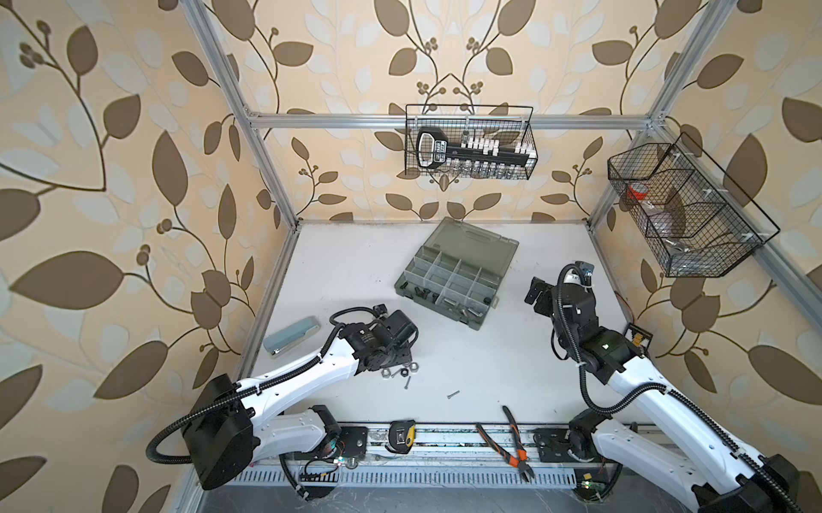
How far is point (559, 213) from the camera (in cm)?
123.3
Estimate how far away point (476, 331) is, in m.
0.939
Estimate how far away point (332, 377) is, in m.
0.521
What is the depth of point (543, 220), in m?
1.254
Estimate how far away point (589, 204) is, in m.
1.199
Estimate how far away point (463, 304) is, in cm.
98.4
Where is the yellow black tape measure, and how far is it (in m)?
(400, 431), 0.747 m
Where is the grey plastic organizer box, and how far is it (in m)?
(457, 271), 1.069 m
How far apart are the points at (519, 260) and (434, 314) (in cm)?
37.4
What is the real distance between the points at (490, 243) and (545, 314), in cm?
50.2
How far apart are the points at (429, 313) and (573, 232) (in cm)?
65.1
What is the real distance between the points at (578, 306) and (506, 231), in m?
0.684
